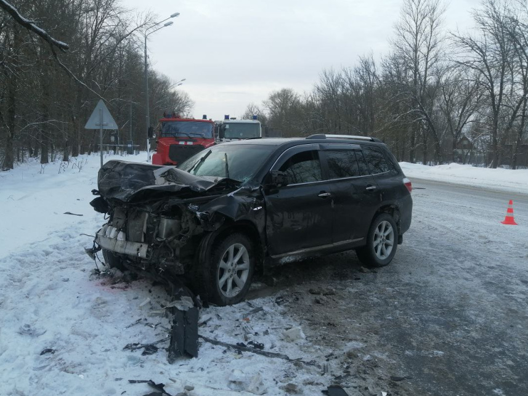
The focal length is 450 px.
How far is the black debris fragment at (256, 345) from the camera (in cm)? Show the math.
Opposite edges: (246, 343), (264, 346)
True size ≈ 16.1 cm
Size in pixels = sqrt((264 - 246)^2 + (346 - 343)^2) = 18 px
Depth = focal length * true size / size in pixels = 450 * 16.1 / 18 = 402.5 cm
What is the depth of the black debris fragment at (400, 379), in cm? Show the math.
Opposite edges: (390, 378), (411, 378)
True size ≈ 16.9 cm
Size in pixels = 411 - 390 = 21 px
Depth = focal length * true size / size in pixels = 450 * 16.9 / 21 = 362.1 cm
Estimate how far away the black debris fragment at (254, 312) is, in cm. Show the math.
Opposite edges: (243, 315), (262, 307)
True size ≈ 21.6 cm
Size in pixels = sqrt((262 - 243)^2 + (315 - 307)^2) = 21 px
Depth = focal length * true size / size in pixels = 450 * 21.6 / 21 = 462.9 cm
